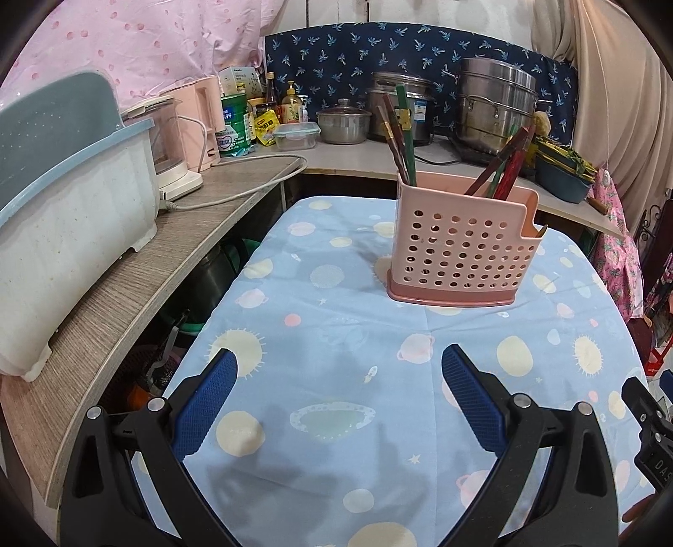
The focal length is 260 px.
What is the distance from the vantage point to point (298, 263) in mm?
373

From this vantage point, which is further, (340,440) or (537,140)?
(537,140)

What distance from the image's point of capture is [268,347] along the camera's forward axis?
26.5 centimetres

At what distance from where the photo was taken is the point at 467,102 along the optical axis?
0.601 meters

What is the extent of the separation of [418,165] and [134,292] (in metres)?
0.677

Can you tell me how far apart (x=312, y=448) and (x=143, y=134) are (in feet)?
1.342

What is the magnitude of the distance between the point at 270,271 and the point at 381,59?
1.025 meters

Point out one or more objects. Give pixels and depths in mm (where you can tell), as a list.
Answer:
- chopsticks (399, 135)
- big white-and-blue bin (63, 219)
- blue planet-print cloth (336, 320): 293 mm

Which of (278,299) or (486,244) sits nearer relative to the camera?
(486,244)

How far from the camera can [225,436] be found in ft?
0.612

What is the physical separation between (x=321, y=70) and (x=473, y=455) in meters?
1.303

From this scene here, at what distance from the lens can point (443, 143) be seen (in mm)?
883

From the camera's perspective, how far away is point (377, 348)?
0.262 m

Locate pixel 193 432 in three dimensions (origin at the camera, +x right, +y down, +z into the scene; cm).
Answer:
(-4.9, 5.4, 6.5)

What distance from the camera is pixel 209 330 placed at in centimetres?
28.1

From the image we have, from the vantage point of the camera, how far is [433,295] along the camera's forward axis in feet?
0.987

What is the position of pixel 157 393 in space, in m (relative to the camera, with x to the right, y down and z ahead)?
(-0.421, 0.283, 0.450)

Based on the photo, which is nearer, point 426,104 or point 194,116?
point 194,116
